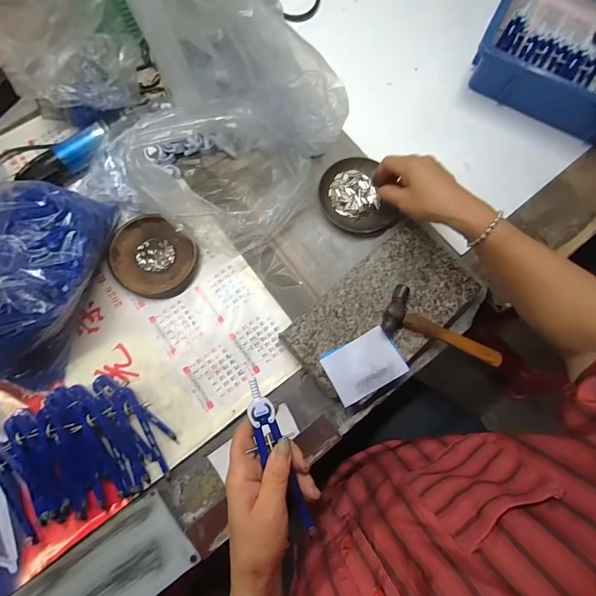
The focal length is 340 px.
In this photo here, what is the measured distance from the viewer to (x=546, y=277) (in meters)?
0.35

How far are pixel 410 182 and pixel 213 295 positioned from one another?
28.8 cm

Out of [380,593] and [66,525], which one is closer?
[380,593]

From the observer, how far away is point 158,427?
0.42 m

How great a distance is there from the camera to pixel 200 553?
1.277 feet

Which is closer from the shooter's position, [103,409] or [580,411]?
[580,411]

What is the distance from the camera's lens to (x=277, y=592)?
0.32 meters

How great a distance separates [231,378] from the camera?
17.26 inches

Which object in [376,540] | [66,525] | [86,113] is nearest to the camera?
[376,540]

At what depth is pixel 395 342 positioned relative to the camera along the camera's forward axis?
1.419 ft

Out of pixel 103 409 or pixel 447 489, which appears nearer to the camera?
pixel 447 489

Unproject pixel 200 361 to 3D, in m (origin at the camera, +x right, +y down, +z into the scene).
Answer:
(-0.126, 0.083, 0.442)

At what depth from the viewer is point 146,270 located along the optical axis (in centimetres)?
46.3

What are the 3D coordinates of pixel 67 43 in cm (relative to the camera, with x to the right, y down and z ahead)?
(-26.8, -29.5, 39.7)

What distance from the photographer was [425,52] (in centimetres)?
57.8

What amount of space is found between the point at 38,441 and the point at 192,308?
8.91 inches

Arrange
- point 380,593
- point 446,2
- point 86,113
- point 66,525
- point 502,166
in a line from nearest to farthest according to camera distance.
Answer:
1. point 380,593
2. point 66,525
3. point 86,113
4. point 502,166
5. point 446,2

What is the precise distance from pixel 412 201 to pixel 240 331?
0.27 m

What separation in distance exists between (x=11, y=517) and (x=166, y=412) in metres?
0.20

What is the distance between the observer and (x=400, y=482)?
1.110ft

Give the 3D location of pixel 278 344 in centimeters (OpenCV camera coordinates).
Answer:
(-2.5, 6.1, 45.0)

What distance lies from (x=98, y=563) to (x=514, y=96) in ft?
2.76

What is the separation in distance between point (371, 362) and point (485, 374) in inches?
32.50
